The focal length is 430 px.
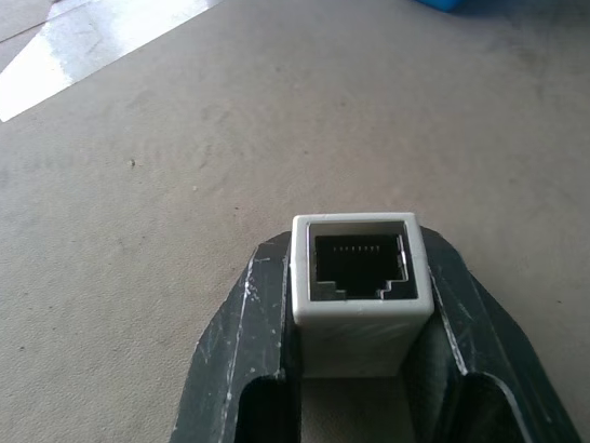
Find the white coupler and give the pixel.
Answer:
[361, 284]

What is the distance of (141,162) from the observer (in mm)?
118

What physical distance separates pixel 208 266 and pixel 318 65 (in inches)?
3.08

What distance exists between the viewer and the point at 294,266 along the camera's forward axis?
7.1cm

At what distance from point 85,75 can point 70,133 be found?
0.027 m

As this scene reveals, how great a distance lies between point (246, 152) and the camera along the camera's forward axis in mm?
118

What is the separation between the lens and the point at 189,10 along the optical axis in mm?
161

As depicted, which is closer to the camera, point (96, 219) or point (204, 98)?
point (96, 219)

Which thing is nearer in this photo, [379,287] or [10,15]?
[379,287]

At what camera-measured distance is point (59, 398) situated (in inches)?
3.31

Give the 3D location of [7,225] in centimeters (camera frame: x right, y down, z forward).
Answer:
(-7.3, 0.1, 11.0)

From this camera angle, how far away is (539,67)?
0.137 m

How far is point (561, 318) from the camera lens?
8.8 centimetres

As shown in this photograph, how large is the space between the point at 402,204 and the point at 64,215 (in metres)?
0.086

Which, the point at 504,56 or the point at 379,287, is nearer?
the point at 379,287

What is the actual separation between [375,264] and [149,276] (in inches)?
2.02

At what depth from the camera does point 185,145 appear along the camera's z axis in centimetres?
12.1

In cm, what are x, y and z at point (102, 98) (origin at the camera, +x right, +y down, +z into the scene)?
(-6.0, -3.8, 13.5)
